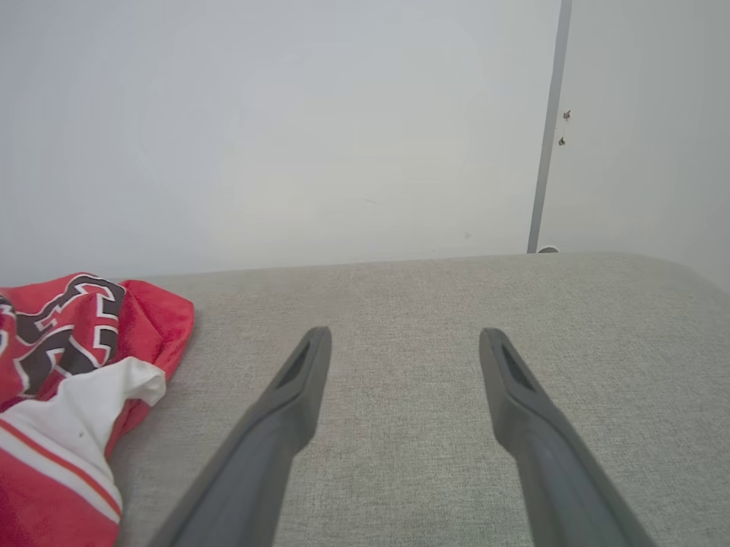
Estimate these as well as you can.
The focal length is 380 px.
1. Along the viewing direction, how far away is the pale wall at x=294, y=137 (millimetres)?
524 millimetres
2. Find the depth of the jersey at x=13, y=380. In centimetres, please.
19.8 centimetres
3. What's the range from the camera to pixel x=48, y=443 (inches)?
6.8 inches
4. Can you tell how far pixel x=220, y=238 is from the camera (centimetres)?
59.9 centimetres
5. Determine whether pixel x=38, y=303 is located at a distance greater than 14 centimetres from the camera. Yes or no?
yes
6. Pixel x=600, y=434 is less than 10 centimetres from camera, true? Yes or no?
no
